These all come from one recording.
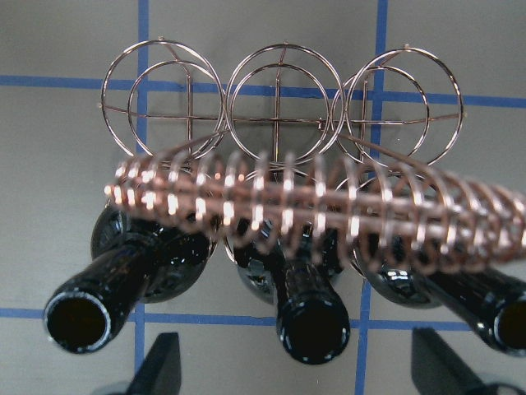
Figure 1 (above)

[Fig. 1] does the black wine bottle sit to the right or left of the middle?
left
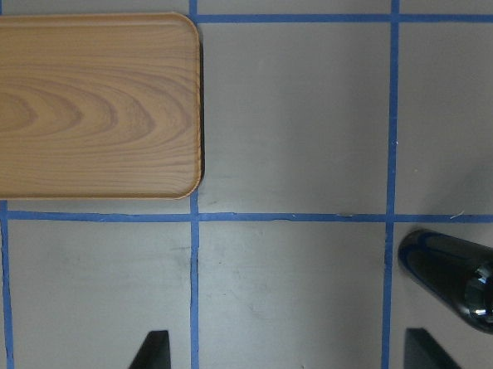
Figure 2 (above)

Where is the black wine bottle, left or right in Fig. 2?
right
